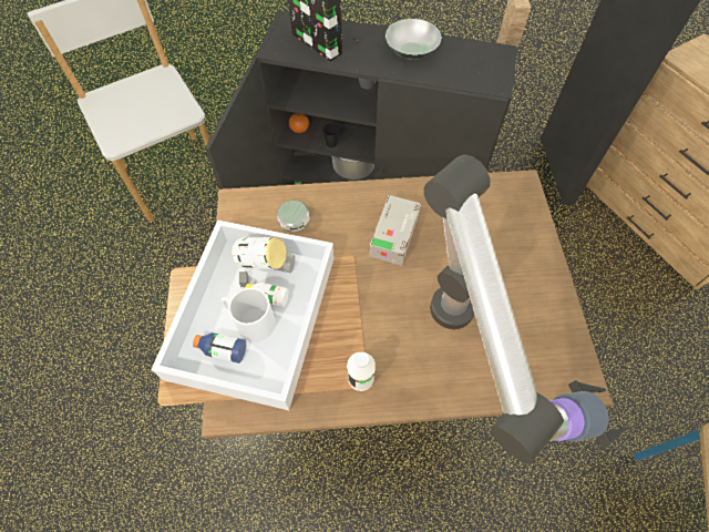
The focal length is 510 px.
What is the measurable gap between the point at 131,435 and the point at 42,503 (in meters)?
0.359

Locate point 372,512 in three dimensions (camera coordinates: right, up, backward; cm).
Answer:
(6.5, -87.8, -182.4)

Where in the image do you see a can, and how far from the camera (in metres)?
(259, 253), 1.171 metres

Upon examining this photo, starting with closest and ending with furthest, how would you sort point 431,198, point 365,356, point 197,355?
point 431,198 → point 365,356 → point 197,355

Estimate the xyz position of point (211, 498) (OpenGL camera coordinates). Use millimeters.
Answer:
(-518, -838, -1849)

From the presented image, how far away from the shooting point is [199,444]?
76.38 inches

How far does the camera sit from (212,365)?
1183 millimetres

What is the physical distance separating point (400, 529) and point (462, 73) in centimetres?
158.1

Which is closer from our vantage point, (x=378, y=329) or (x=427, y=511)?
(x=378, y=329)

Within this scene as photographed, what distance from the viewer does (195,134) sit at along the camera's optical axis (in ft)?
8.945

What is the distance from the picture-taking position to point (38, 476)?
6.192 ft

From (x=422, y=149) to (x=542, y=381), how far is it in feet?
3.433

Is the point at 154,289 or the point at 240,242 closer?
the point at 240,242

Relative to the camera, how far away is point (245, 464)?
1.904m

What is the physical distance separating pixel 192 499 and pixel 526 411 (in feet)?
4.798

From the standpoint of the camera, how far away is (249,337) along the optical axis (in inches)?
46.79

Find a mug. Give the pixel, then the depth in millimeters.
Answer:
(250, 311), 1245 millimeters

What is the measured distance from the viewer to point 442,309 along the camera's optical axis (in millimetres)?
1219

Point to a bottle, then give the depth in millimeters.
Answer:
(273,292), 1224 millimeters

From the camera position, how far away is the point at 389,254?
4.234 ft
